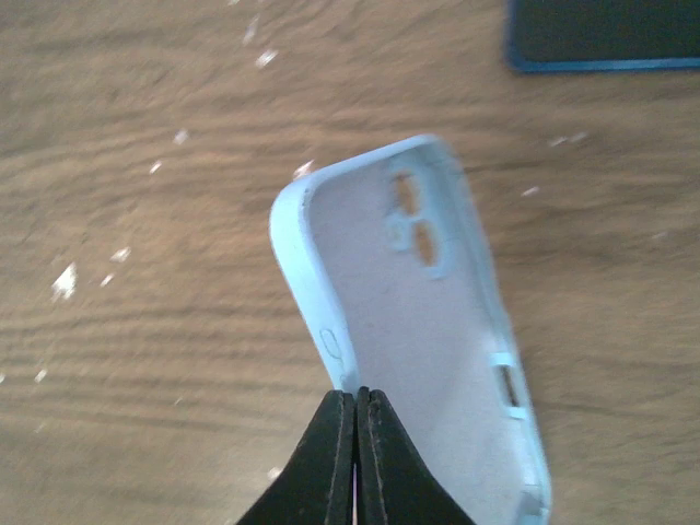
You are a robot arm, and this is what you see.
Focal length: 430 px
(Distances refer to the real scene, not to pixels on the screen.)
straight-line distance pixel (486, 469) to pixel (307, 458)	12 cm
straight-line distance pixel (272, 158) to pixel (352, 21)	8 cm
straight-line distance pixel (48, 431) to pixel (502, 191)	28 cm
